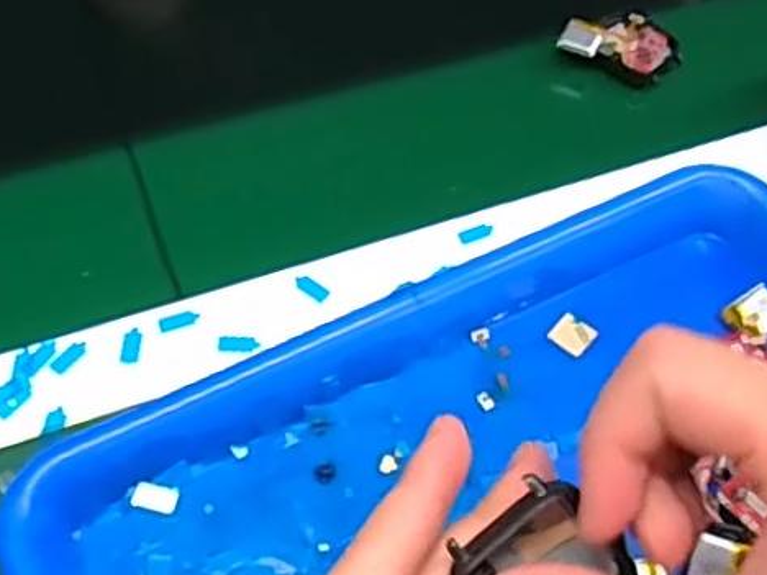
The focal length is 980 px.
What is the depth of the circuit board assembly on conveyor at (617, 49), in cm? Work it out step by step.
Edges: (568, 19), (675, 67)
True span: about 6.0 cm
Apparent span = sqrt((675 - 568)^2 + (67 - 19)^2) = 117 px
Depth = focal length * true span / apparent span = 980 * 6.0 / 117 = 50.3 cm
